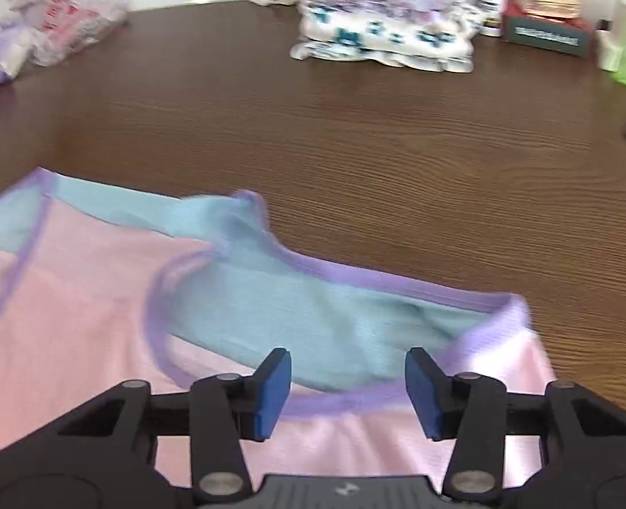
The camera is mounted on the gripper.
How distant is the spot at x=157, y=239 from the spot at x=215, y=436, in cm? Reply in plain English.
Measured point to point, the spot at x=215, y=436 and the spot at x=157, y=239 are 20 cm apart.

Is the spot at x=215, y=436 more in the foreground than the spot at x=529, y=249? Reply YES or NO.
YES

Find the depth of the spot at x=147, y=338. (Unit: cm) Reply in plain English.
From the viewpoint of this photo, the spot at x=147, y=338 is 21 cm away.

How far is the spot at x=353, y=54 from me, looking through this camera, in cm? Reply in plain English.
The distance between the camera and the spot at x=353, y=54 comes out to 39 cm.

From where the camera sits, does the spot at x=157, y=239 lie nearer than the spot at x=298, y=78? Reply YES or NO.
YES

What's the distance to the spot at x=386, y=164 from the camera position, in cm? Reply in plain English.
Looking through the camera, the spot at x=386, y=164 is about 28 cm away.

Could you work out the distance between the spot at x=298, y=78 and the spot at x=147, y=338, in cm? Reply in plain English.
The segment joining the spot at x=298, y=78 and the spot at x=147, y=338 has a length of 28 cm.

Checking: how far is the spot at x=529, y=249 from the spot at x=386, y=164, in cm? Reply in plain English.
The distance separating the spot at x=529, y=249 and the spot at x=386, y=164 is roughly 11 cm.

